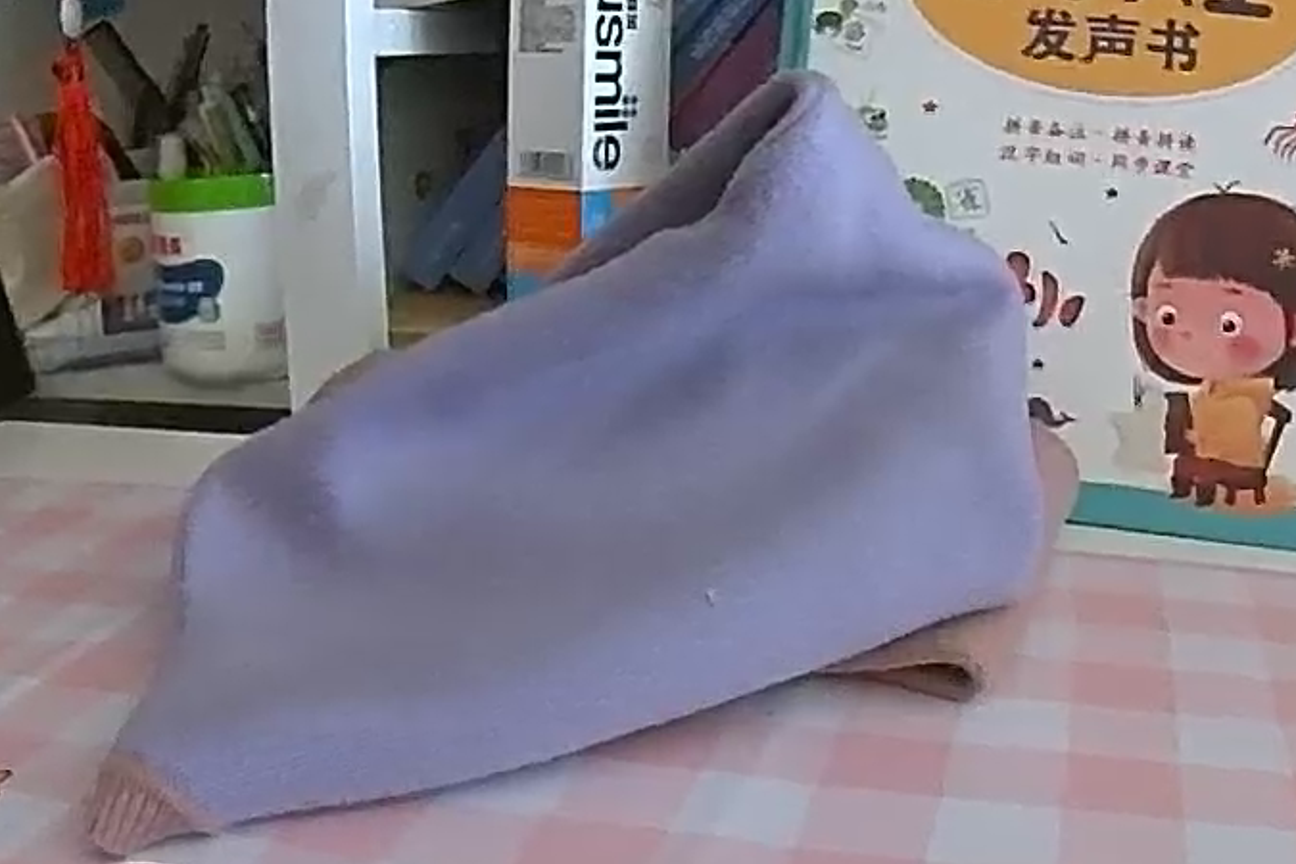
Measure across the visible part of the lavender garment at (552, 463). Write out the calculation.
Real size ~ 23.7 cm
Edge pixels: (176, 599), (1018, 296)
Size in pixels = sqrt((1018 - 176)**2 + (599 - 296)**2) = 895 px
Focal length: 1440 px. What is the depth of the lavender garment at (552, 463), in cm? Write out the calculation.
Distance from the camera = focal length * real size / size in pixels = 1440 * 23.7 / 895 = 38.1 cm
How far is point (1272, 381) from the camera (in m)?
0.454
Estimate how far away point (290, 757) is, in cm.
28.6
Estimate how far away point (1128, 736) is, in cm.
33.1
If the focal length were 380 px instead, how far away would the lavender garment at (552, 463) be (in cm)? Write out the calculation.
Distance from the camera = focal length * real size / size in pixels = 380 * 23.7 / 895 = 10.1 cm
